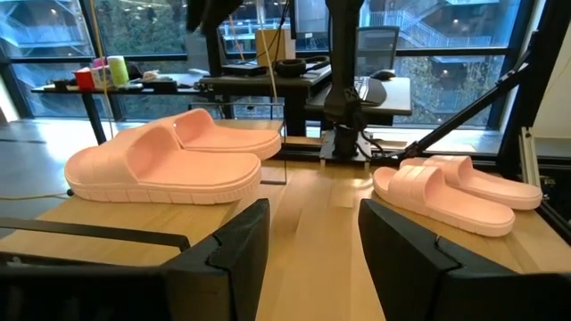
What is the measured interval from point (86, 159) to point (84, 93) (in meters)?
2.531

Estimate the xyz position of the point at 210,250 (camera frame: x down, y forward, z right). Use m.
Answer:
(0.020, 0.067, -0.018)

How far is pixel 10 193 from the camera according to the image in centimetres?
249.0

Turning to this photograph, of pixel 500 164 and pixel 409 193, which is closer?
pixel 409 193

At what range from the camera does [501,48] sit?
2860 mm

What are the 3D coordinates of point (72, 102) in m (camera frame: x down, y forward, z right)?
(-0.801, 3.725, -2.804)

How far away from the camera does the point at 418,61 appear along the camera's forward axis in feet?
10.061

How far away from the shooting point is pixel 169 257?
0.757ft

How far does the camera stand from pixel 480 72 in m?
2.969

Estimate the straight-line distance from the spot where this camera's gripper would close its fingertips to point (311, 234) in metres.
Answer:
0.394

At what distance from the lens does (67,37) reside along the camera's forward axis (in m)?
3.494

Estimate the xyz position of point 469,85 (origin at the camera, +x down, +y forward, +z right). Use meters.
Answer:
(-0.830, 3.030, 1.924)

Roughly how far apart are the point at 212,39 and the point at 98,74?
165.8cm

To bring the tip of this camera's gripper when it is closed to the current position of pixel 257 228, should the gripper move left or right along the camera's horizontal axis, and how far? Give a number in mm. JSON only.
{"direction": "left", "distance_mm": 19}

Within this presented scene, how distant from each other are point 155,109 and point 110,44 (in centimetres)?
107.0

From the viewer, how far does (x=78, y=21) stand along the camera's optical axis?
11.163 ft

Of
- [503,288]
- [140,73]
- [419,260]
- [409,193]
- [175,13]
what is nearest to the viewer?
[503,288]

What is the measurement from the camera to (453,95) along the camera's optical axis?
309.7cm

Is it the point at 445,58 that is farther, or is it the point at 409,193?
the point at 445,58

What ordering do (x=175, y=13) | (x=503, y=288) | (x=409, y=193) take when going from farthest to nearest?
(x=175, y=13), (x=409, y=193), (x=503, y=288)

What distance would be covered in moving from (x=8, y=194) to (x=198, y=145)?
10.199ft

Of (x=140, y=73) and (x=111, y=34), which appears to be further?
(x=111, y=34)

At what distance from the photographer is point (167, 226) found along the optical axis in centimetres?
27.9

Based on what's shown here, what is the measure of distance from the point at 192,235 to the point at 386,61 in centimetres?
276.9

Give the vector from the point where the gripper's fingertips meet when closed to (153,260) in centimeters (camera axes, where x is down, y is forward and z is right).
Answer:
(5.8, 11.8, -11.6)

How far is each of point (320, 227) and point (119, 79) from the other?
2.470 metres

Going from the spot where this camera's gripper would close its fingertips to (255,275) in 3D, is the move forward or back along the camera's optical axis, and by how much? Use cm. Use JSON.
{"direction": "back", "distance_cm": 2.6}
